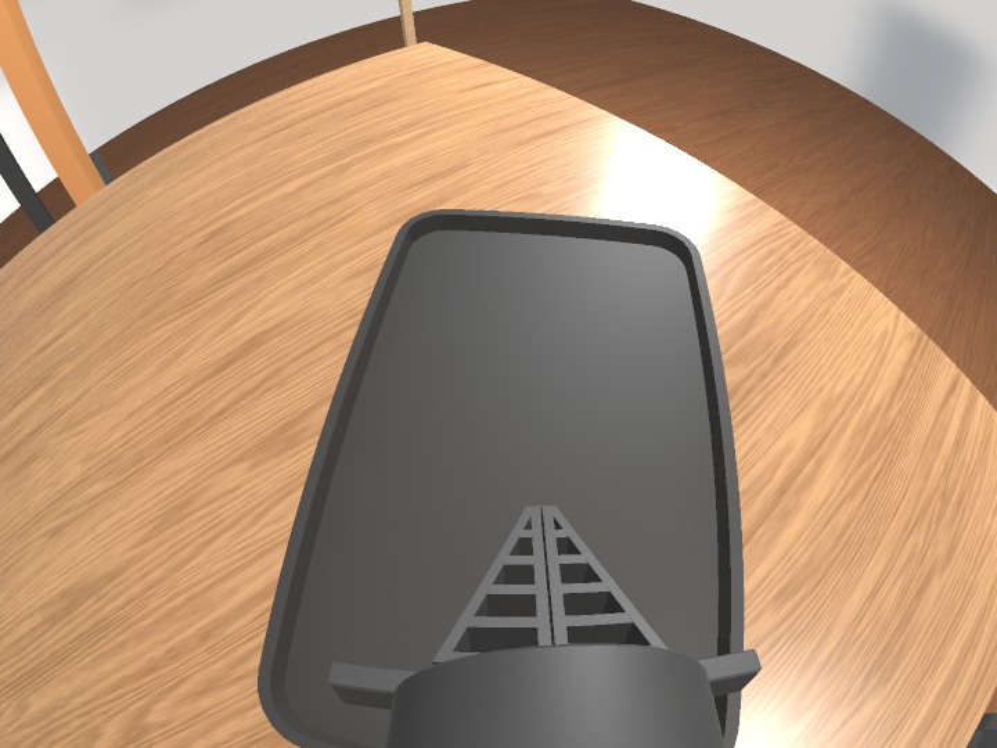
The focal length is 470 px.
- the tray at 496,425 lateral side vs the fingertips: Left.
- remaining end effector advance to the tray: 5.1 cm.
- fingertips nearer the point at 417,118 or the point at 909,389: The point at 909,389.
- fingertip line-up move for the point at 460,153: Left: 4.1 cm, up: 8.4 cm.
- gripper advance needed to reach the point at 460,153: 23.7 cm.
